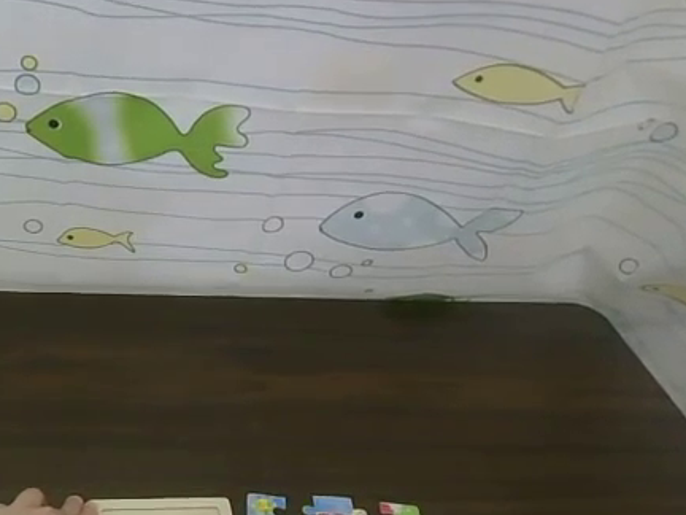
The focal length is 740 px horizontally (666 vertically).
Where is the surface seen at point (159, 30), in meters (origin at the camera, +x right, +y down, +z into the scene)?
(-0.130, -0.181, 0.541)

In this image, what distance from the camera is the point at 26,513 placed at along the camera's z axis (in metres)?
0.42

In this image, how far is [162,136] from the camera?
0.59 m

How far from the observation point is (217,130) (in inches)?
23.82

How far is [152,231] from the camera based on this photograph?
66.3 centimetres

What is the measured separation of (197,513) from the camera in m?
0.54

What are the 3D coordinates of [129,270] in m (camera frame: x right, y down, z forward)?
(-0.199, 0.010, 0.690)

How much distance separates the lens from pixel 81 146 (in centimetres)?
57.6

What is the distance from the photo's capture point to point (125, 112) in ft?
1.87

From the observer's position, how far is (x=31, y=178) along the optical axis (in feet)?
1.92

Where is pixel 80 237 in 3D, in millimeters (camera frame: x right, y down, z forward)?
(-233, -25, 647)

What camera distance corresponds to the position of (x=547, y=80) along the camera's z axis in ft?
2.12
